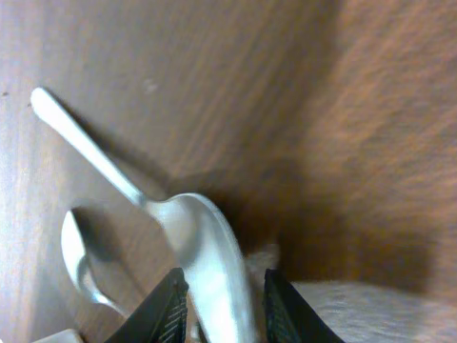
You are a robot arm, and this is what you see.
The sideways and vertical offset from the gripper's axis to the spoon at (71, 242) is 9 cm left and 5 cm down.
